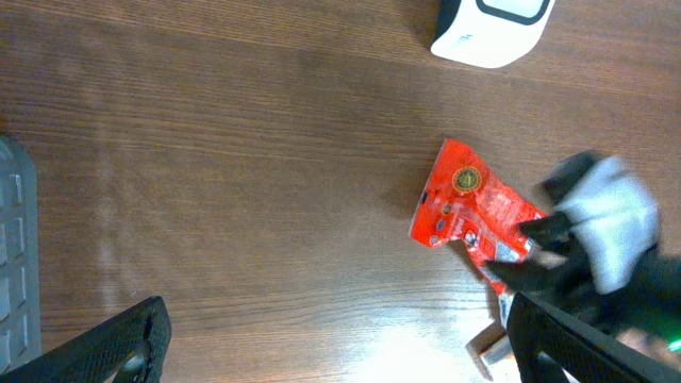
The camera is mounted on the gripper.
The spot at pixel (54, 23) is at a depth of 28 cm.
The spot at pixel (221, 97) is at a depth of 32 cm.
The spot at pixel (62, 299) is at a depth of 30 cm.
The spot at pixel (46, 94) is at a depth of 29 cm.
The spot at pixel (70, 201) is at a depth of 30 cm.
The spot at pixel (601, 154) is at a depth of 43 cm.
